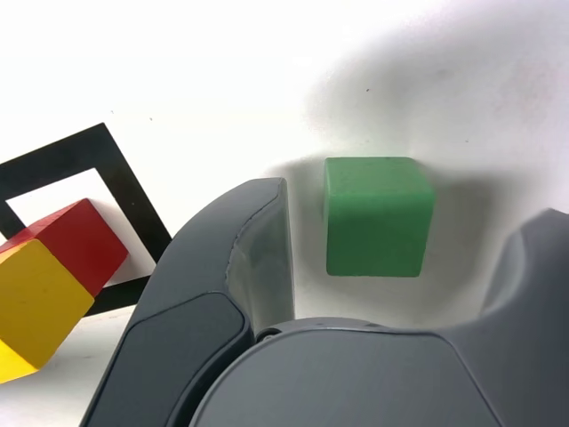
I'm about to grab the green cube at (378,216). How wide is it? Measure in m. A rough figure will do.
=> Maybe 0.04 m.
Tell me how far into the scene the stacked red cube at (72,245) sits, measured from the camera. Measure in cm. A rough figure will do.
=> Close to 17 cm.
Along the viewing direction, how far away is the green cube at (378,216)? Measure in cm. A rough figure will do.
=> The green cube at (378,216) sits about 13 cm away.
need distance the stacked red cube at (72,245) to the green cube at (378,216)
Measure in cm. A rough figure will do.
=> Looks like 14 cm.
